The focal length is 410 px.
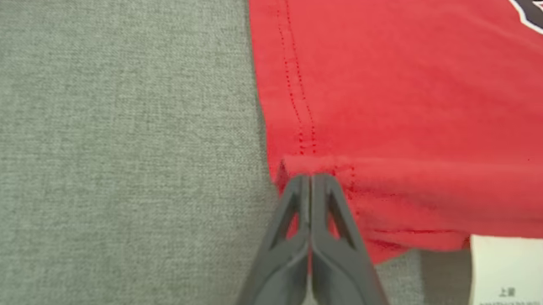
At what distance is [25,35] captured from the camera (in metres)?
0.15

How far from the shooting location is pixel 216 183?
0.446 ft

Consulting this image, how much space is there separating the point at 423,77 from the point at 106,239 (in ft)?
0.44

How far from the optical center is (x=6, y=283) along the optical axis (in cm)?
11.7

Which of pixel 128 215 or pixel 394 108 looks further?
pixel 394 108

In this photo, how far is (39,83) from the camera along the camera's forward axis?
0.470 ft

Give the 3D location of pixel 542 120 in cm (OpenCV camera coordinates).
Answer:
(11.8, -1.4, 16.9)

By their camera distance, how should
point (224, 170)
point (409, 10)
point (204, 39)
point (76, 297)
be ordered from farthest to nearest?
point (409, 10)
point (204, 39)
point (224, 170)
point (76, 297)

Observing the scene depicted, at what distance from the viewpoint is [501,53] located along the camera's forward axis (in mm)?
183

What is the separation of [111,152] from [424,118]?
115 millimetres

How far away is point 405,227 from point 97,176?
0.10 meters

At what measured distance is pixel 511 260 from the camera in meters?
0.12

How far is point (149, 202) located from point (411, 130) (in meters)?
0.10

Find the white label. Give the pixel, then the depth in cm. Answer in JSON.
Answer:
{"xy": [507, 286], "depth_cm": 12.0}

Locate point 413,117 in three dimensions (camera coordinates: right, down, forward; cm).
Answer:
(5.6, -1.4, 15.7)

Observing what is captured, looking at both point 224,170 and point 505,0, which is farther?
point 505,0

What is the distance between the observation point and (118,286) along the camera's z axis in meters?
0.12

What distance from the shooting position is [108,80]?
5.80 inches
